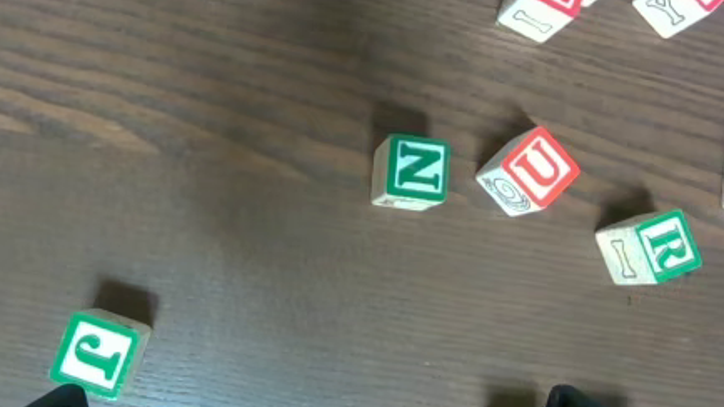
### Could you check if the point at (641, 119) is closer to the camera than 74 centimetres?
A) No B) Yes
B

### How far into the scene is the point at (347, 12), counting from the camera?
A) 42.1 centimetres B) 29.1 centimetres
B

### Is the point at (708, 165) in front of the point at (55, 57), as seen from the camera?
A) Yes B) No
B

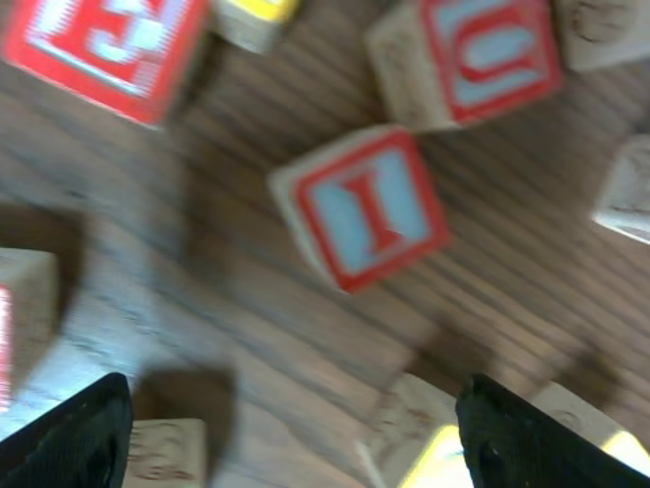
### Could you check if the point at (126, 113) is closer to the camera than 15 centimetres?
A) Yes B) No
A

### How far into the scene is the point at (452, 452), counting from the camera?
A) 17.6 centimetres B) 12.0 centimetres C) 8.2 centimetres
B

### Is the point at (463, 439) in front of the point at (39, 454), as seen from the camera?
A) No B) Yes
A

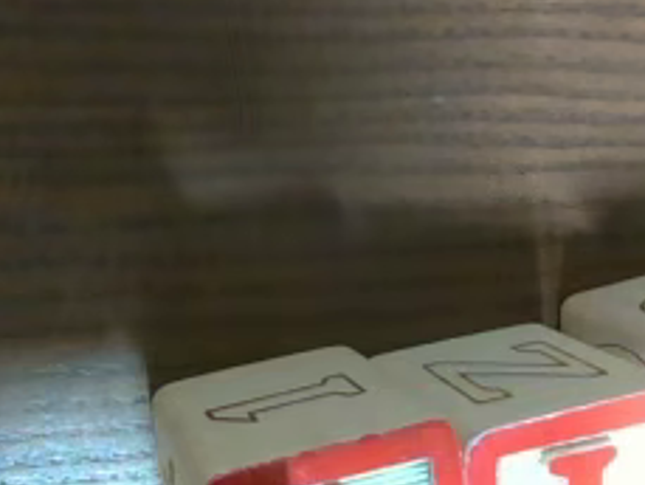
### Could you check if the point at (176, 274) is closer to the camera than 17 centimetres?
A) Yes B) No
A

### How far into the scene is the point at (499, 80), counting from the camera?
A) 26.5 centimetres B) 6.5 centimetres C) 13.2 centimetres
C

